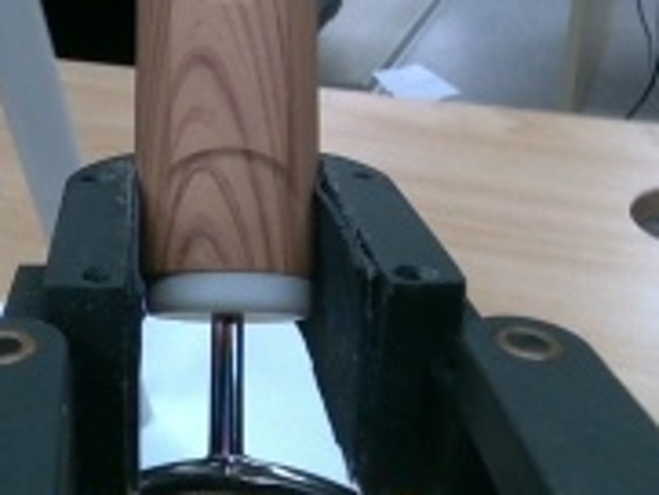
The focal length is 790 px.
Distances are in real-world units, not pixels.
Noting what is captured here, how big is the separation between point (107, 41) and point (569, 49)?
897 millimetres

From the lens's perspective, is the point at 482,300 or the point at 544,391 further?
the point at 482,300

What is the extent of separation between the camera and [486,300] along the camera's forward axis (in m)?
0.372

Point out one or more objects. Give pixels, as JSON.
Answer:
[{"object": "mesh strainer", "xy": [227, 20]}]

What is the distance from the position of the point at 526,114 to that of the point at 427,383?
43.6 cm

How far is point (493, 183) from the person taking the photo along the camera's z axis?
442 mm

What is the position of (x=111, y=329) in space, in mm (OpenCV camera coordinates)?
(-22, 8, 76)

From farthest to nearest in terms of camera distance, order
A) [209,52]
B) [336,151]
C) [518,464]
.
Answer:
[336,151] → [209,52] → [518,464]

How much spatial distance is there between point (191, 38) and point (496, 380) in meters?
0.055

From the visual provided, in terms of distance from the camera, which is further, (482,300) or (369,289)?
(482,300)

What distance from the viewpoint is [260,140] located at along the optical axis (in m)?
0.097

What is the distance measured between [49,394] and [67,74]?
0.581 metres

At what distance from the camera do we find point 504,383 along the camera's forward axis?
7.4 cm

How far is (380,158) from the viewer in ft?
1.536

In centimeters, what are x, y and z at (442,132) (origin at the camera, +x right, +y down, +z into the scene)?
(6.4, -6.9, 48.8)

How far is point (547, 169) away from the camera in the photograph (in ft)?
1.474

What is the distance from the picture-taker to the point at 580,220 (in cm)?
41.4

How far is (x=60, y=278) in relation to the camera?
0.076 meters
